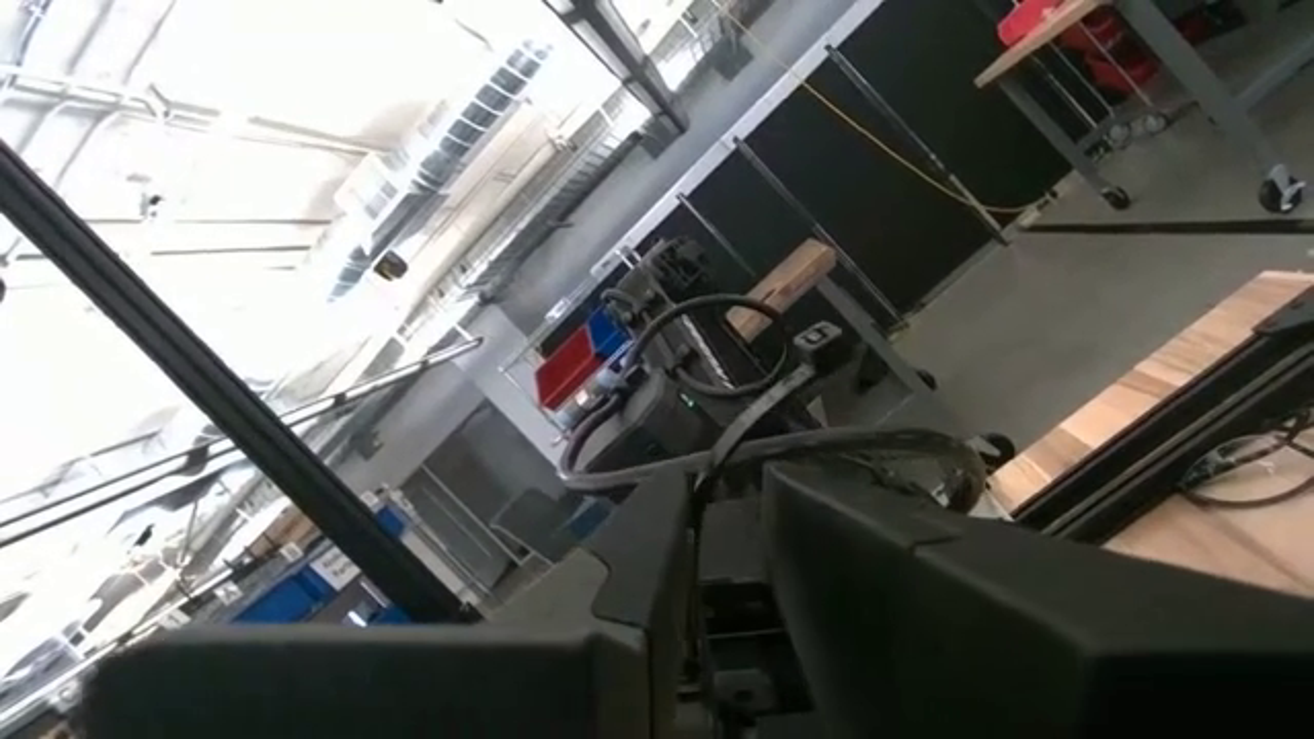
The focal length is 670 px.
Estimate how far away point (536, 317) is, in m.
5.007
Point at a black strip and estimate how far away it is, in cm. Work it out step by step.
Location: (44, 216)
Endpoints: (200, 409), (235, 374)
Apparent size = sqrt((235 - 200)^2 + (409 - 374)^2) = 49 px
Real size: about 4.2 cm
Distance = focal length * real size / apparent size = 670 * 4.2 / 49 = 57.4 cm
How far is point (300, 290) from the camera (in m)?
3.972
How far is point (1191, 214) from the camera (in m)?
2.684
